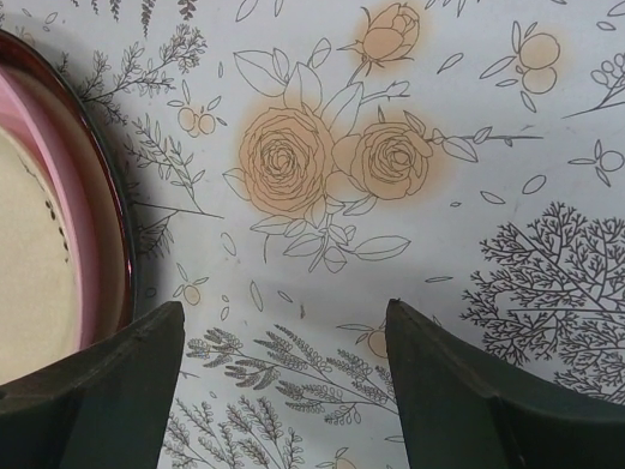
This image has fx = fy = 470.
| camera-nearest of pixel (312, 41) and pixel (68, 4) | Pixel (312, 41) |
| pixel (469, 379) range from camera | 8.4 cm |
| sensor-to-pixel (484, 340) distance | 15.9 cm |
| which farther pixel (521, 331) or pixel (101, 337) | Pixel (101, 337) |
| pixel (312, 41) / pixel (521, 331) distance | 11.9 cm |
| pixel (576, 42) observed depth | 13.3 cm |
